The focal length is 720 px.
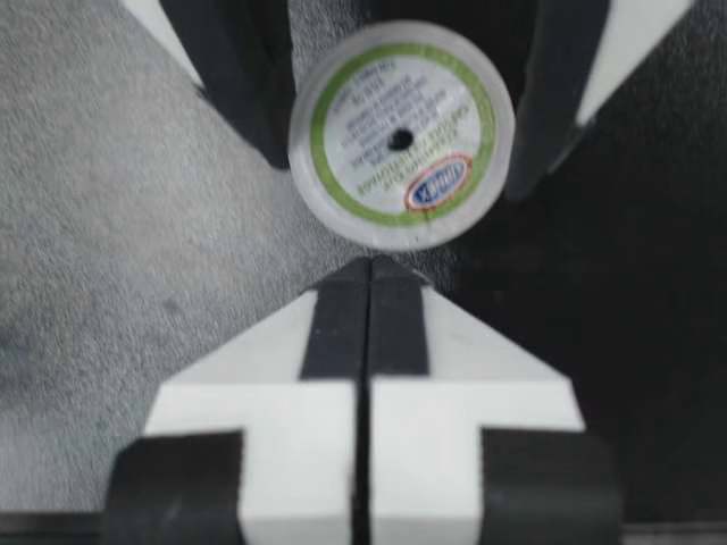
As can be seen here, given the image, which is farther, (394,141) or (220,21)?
(394,141)

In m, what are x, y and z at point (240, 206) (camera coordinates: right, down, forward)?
(-0.034, -0.022, 0.204)

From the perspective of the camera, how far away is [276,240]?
203mm

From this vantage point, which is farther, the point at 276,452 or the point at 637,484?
the point at 637,484

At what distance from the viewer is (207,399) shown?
7.0cm

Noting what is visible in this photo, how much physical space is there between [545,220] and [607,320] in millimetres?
30

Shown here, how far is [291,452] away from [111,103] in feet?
0.57

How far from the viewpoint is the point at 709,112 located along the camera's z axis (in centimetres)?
18.1

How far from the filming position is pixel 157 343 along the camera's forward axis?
0.693 feet

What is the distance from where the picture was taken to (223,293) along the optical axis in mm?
207

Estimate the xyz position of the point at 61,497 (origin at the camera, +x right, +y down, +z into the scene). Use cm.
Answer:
(-9.1, 6.6, 22.0)

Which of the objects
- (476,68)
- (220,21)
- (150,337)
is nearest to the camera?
(220,21)

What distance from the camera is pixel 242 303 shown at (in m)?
0.21

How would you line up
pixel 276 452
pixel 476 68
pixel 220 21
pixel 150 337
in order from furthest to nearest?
pixel 150 337 → pixel 476 68 → pixel 220 21 → pixel 276 452

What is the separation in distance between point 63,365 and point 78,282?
0.03 metres

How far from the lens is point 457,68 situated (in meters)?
0.16

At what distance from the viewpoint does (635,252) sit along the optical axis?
186mm

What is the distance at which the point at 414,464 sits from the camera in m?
0.06

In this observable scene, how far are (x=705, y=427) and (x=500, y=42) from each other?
0.11m

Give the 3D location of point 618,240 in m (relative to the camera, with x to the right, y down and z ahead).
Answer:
(0.067, -0.011, 0.186)

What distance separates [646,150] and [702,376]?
0.06 meters

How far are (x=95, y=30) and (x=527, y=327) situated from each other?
149mm
